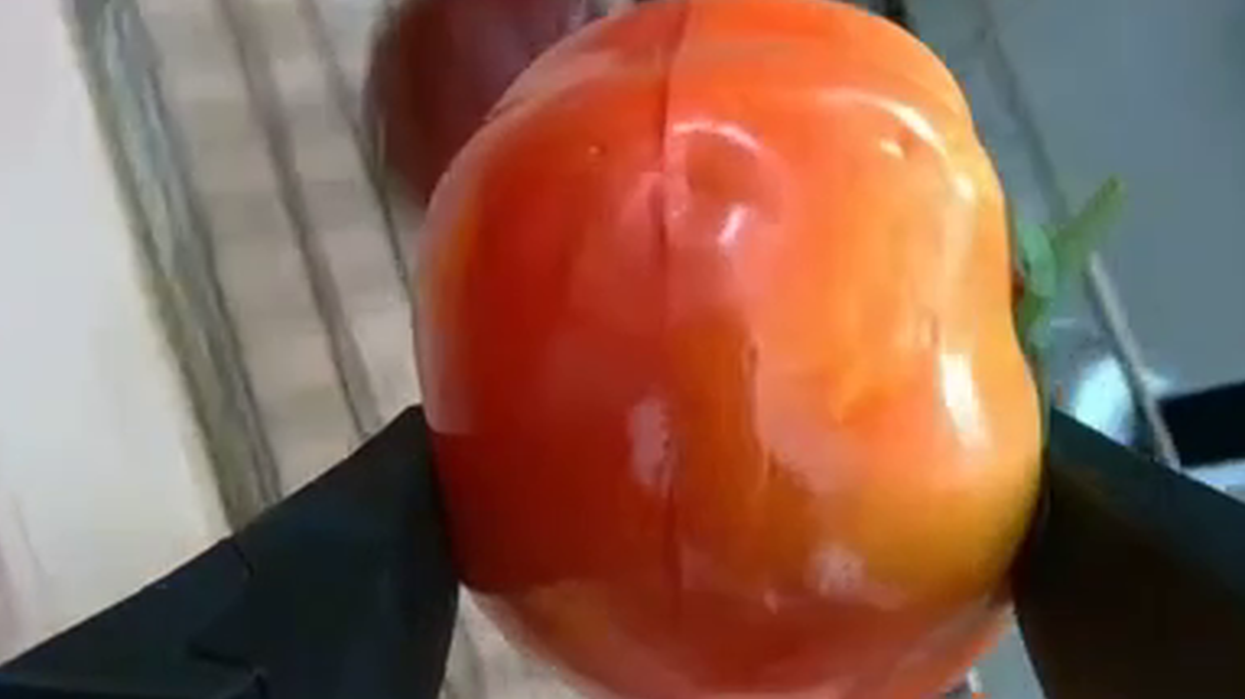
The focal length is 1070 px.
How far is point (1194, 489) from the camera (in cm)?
8.5
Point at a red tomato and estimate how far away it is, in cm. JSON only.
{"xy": [726, 356], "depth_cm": 7.9}
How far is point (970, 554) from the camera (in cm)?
8.5
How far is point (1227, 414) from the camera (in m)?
1.559
